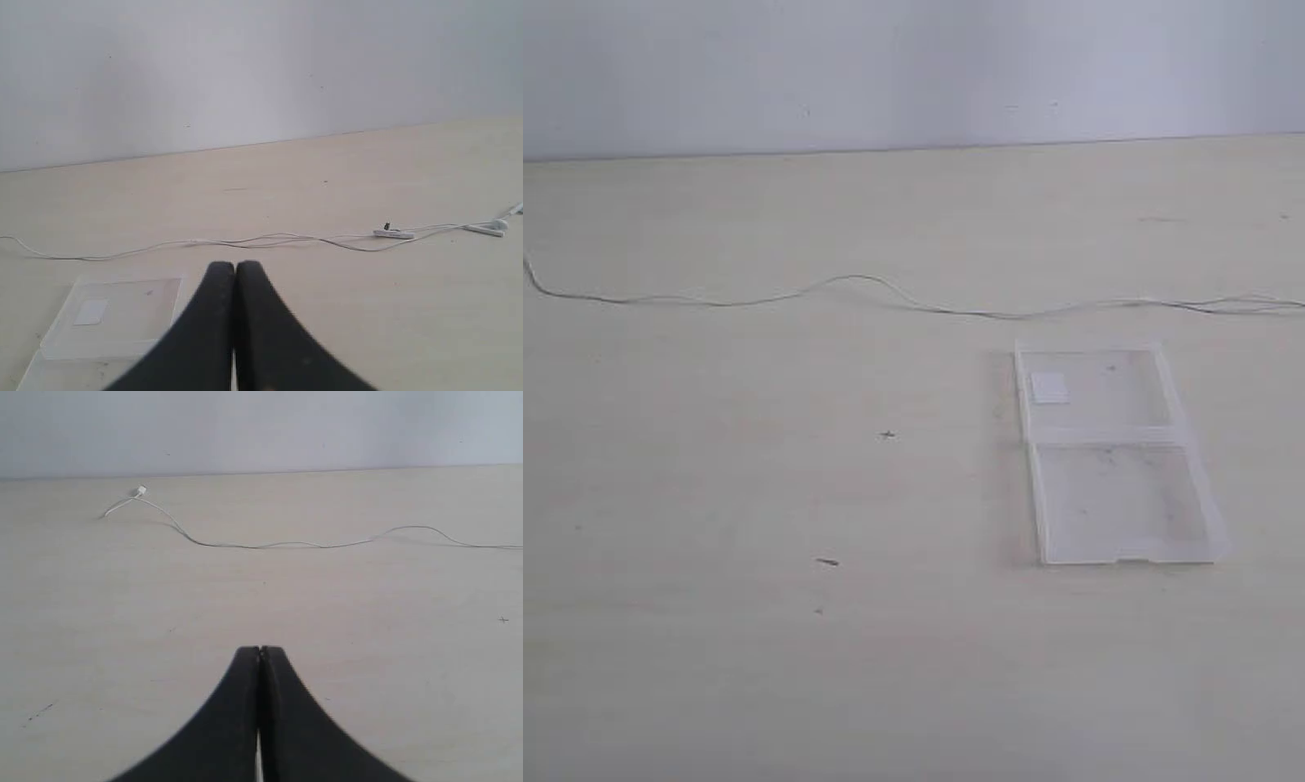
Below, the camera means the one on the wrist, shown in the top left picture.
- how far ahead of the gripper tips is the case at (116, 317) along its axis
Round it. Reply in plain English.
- Ignoring sideways offset, the case at (116, 317) is ahead of the fingertips along the tool axis by 0.23 m.
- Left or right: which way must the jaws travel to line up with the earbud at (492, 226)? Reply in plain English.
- With the gripper as reference, the earbud at (492, 226) sits to the right.
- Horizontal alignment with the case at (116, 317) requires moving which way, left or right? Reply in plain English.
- Relative to the gripper, the case at (116, 317) is on the left.
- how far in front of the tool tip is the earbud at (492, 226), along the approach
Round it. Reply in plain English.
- The forward offset of the earbud at (492, 226) from the gripper's fingertips along the gripper's axis is 0.30 m.
